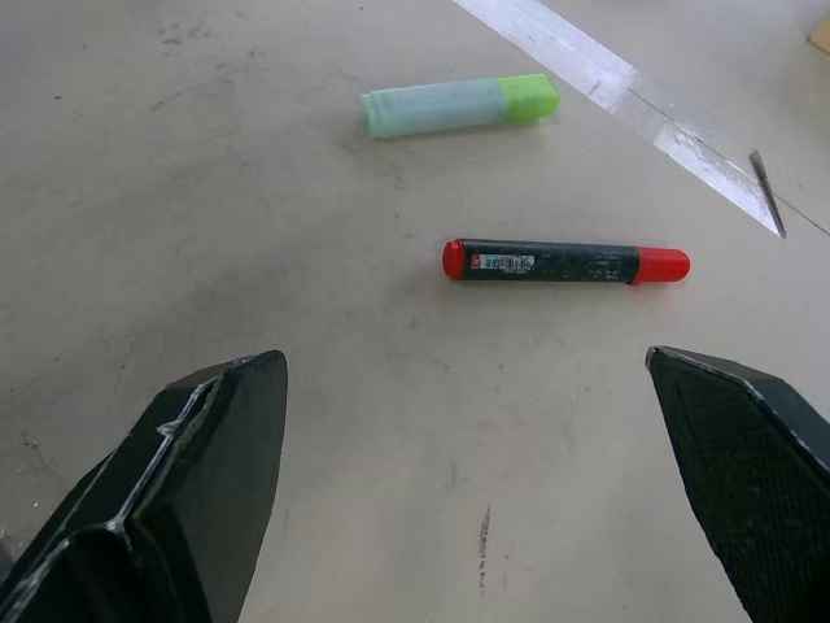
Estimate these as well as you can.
Input: Tell me if the marker would slide into a 30 millimetres opening without touching the sides. Write 1 for yes and 0 for no.
Output: 1
Input: Find the distance between the marker and the camera.
Output: The marker lies at roughly 205 millimetres from the camera.
